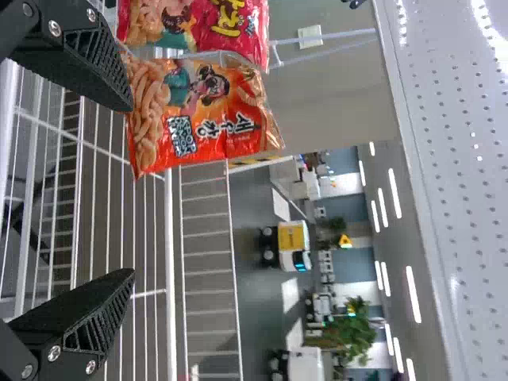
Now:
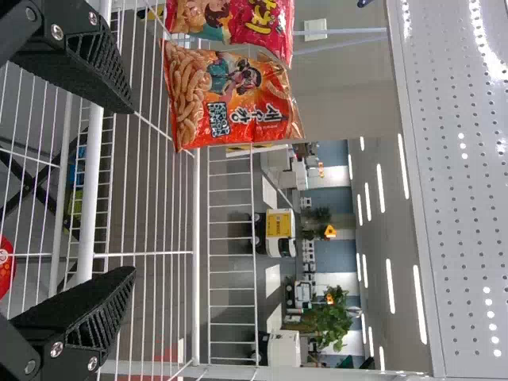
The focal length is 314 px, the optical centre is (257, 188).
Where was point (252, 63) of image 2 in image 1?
[217, 70]
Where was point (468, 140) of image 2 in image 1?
[481, 139]
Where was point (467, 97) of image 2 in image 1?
[475, 88]
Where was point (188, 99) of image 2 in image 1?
[143, 116]
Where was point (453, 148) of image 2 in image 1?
[463, 148]
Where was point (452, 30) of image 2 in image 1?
[450, 13]
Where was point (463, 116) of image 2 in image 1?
[471, 111]
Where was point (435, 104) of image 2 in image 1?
[437, 100]
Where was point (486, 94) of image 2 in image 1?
[497, 83]
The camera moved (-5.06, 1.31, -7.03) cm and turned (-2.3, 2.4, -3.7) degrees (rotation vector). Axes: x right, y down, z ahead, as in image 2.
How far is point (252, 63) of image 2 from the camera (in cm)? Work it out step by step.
Same point in image 1: (217, 70)
Lens distortion: small
Corrected for the turn = (217, 70) rotated by (2.3, -2.4, 3.7) degrees = (211, 52)
Parallax in x = 211 - 252 = -41 px
Pixels from centre = 211 - 257 = -46 px
Depth = (focal length × move right - pixels from centre × move ahead) / parallax = (314 × (-5.06) - (-46) × (-7.03)) / (-41) = (-1588.84 - 323.38) / (-41) = -1912.22 / (-41) = 46.6 cm
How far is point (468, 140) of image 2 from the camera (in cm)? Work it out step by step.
Same point in image 1: (481, 139)
Lens distortion: small
Corrected for the turn = (481, 139) rotated by (2.3, -2.4, 3.7) degrees = (466, 141)
Parallax in x = 466 - 468 = -2 px, too small to triangulate
Depth ≈ 46.7 cm
